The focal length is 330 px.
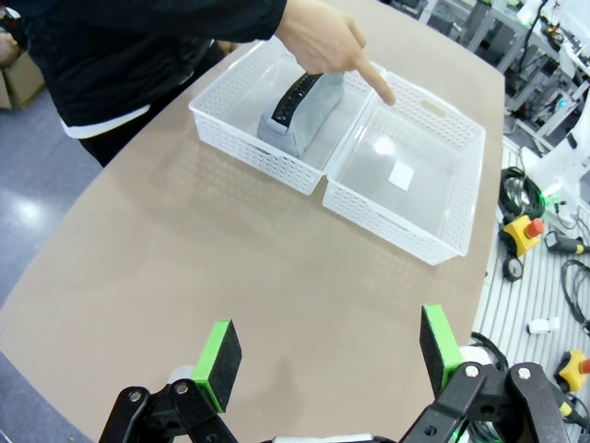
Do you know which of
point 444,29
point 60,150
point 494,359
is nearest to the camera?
point 494,359

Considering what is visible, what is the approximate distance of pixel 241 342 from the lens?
381 mm

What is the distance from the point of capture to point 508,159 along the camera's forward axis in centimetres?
83.0

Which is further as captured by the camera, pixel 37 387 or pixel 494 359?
pixel 494 359

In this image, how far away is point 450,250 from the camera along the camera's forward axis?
413mm

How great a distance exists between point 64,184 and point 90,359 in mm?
1411

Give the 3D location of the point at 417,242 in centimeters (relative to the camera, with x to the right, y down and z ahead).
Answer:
(16.6, 2.1, 43.8)

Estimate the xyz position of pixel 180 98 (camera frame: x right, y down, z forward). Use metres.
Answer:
(-0.201, -0.221, 0.526)

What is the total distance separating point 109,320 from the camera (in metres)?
0.358

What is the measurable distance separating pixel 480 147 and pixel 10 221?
6.156 ft

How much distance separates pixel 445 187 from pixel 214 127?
399 millimetres

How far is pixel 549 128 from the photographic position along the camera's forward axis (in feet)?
7.006

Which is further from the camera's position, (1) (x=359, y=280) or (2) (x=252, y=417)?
(1) (x=359, y=280)

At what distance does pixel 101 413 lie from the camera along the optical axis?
12.08 inches

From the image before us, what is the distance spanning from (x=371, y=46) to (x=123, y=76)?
554mm

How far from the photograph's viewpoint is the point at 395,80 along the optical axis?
1.802 ft

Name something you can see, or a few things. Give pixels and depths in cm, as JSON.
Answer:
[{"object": "light grey waist bag", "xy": [305, 115], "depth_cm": 48.0}]

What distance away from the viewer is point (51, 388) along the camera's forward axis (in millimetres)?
301
